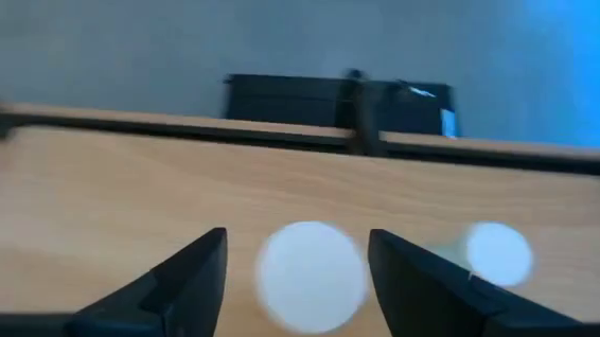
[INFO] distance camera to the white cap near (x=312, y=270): 14 centimeters
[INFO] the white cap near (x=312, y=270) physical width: 4 centimeters
